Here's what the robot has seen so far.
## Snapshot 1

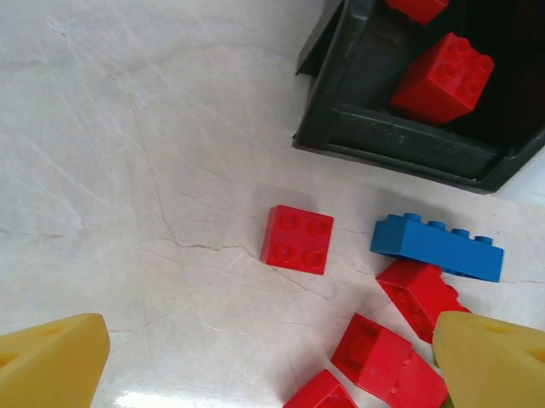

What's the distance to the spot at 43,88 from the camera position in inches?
Approx. 6.7 inches
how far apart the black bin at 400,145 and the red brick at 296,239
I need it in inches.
Approx. 2.9 inches
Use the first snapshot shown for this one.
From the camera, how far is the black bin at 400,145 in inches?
Approx. 6.9 inches
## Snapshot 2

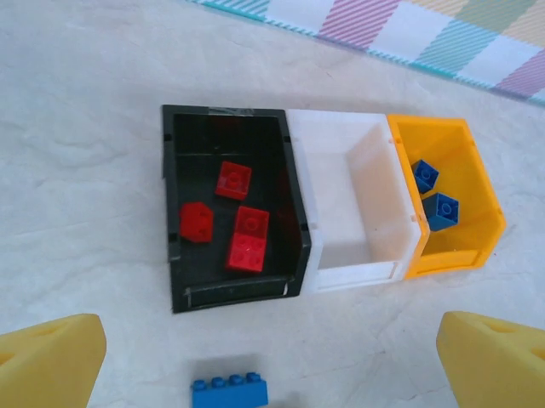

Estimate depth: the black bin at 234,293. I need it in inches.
Approx. 11.8 inches
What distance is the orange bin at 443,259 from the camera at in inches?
Approx. 14.7 inches
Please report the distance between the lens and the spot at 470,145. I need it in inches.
Approx. 15.8 inches
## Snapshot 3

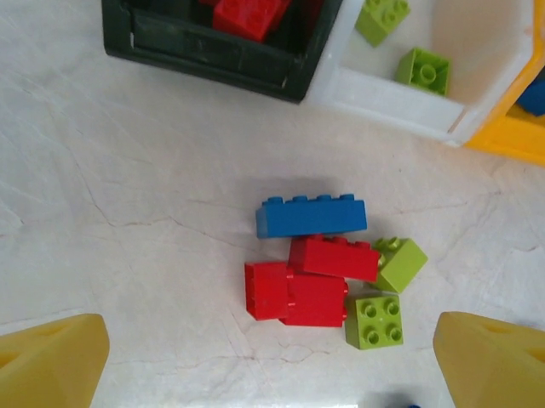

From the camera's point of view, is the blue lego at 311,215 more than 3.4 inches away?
Yes
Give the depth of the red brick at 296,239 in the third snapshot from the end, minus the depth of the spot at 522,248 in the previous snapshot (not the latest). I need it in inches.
-11.8 inches
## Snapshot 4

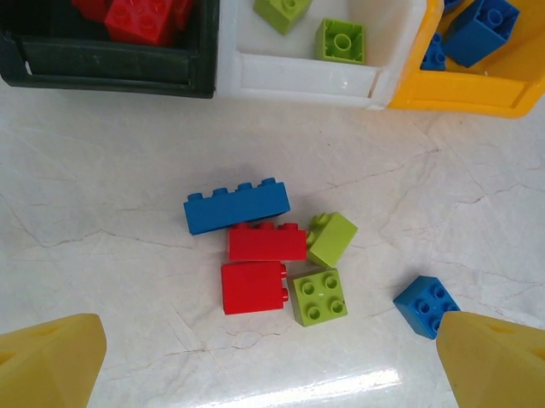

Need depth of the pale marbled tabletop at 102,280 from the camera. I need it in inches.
Approx. 8.3 inches
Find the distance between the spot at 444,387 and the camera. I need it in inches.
Approx. 9.8 inches
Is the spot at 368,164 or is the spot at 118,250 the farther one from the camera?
The spot at 368,164
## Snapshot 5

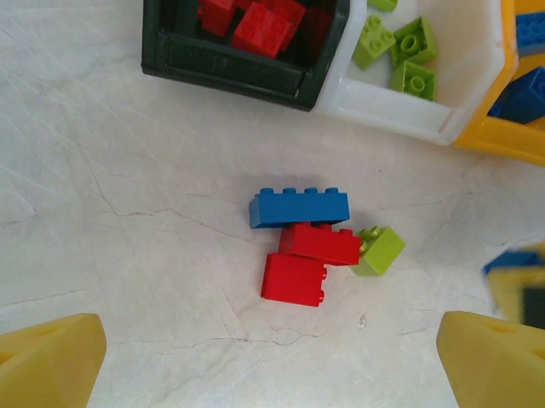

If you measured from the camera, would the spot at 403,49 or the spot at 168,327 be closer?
The spot at 168,327
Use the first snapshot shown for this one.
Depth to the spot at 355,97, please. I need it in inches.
Approx. 8.1 inches
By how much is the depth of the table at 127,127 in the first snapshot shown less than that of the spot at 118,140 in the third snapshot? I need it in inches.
1.2 inches
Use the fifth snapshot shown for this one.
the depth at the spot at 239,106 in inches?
Approx. 10.2 inches
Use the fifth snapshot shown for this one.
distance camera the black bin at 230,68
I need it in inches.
Approx. 8.7 inches
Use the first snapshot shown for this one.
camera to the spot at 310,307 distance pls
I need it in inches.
Approx. 7.5 inches
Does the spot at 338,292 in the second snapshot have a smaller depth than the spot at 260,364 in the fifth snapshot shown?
No
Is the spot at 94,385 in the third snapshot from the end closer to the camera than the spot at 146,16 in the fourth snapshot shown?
Yes
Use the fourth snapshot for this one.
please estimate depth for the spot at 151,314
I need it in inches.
Approx. 8.5 inches
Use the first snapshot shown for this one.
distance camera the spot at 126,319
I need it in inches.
Approx. 6.7 inches
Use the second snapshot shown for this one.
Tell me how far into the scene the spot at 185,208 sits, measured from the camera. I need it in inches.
Approx. 12.5 inches
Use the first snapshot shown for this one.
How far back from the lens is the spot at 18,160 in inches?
Approx. 6.5 inches
